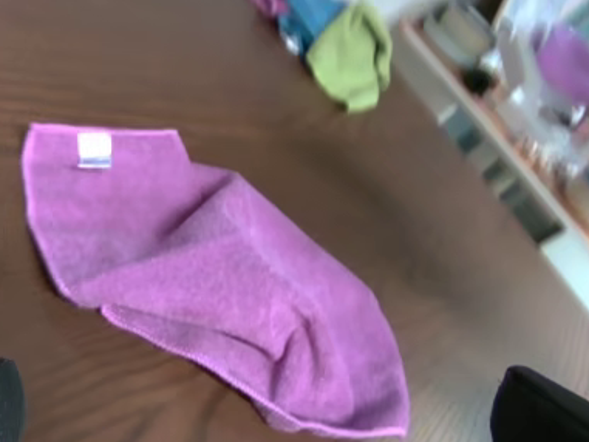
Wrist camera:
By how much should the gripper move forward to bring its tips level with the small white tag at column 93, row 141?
Roughly 25.1 cm

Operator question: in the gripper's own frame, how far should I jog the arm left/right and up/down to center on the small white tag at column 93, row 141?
10.7 cm to the left and 3.4 cm down

